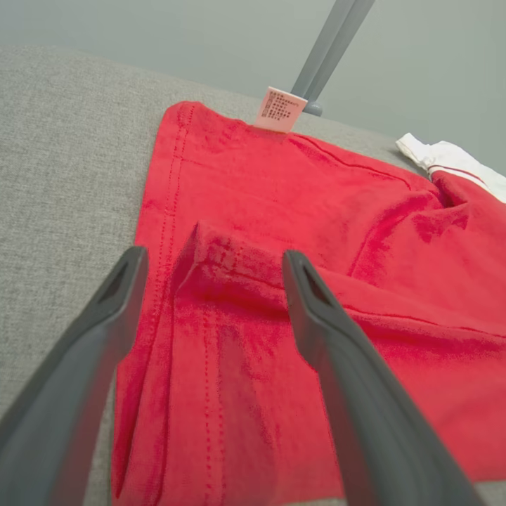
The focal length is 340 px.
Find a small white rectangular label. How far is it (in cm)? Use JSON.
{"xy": [283, 106], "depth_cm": 20.3}
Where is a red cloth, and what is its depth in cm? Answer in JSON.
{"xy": [474, 282], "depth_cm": 19.9}
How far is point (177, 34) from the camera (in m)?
0.489
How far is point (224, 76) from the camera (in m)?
0.547
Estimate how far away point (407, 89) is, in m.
0.612
